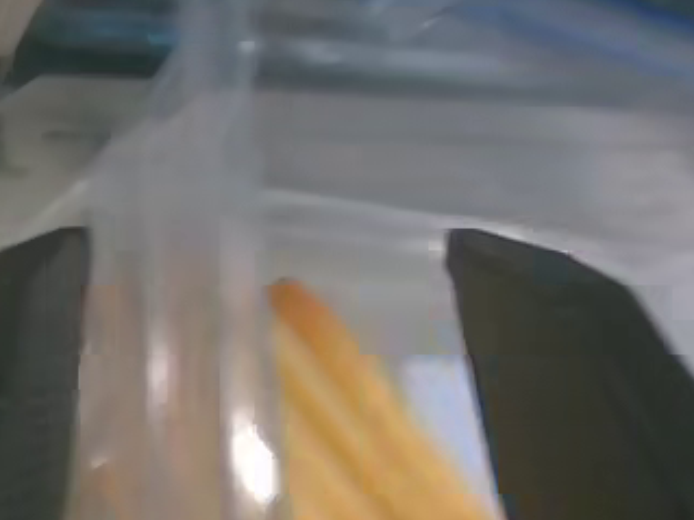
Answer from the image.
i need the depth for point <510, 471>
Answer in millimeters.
88 mm, roughly.
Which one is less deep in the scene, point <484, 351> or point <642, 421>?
Point <642, 421> is closer.
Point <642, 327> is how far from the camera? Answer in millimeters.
Roughly 80 mm from the viewpoint.
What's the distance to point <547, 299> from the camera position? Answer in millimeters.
I'd say 82 mm.
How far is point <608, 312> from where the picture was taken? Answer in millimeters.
It's about 81 mm away.
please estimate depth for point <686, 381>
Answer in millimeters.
Its depth is about 75 mm.
